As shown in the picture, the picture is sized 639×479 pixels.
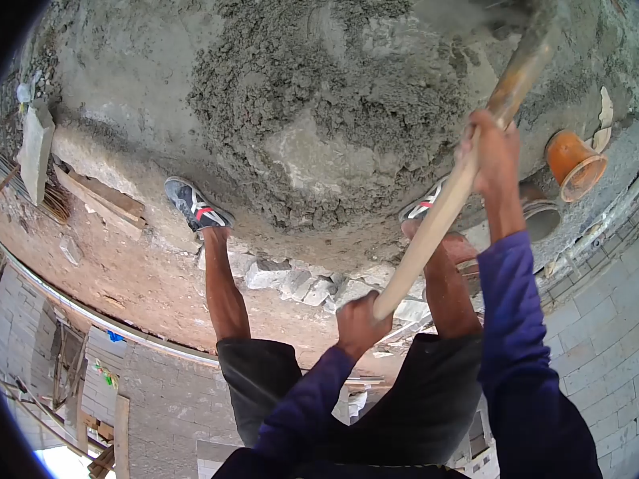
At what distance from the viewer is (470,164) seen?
0.846 ft

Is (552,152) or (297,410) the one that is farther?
(552,152)

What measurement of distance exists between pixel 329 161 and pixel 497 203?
46.3 cm

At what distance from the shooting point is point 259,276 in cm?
125.4

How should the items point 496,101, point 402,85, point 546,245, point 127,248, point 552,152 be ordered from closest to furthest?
point 496,101, point 402,85, point 552,152, point 546,245, point 127,248

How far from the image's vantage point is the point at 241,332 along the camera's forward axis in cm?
54.8

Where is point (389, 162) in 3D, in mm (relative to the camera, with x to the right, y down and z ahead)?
(177, -198, 592)

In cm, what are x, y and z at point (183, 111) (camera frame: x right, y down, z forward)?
(-43.6, -39.1, 60.3)

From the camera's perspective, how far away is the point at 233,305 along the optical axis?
1.889 feet

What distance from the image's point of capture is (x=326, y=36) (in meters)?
0.465

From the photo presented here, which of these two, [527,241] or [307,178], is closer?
[527,241]

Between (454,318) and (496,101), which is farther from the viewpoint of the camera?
(454,318)

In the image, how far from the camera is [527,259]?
0.692ft

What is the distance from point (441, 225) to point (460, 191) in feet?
0.173

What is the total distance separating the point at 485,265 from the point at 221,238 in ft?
2.268

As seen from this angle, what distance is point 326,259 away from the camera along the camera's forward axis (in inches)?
38.73

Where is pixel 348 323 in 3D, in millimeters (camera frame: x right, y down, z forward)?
(46, 138, 388)

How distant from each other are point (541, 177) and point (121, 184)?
1685 mm

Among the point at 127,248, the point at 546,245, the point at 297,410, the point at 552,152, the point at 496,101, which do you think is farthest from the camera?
the point at 127,248

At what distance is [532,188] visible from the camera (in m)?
0.743

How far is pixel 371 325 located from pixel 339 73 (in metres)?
0.563

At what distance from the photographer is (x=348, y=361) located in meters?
0.379

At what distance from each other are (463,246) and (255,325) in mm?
1742
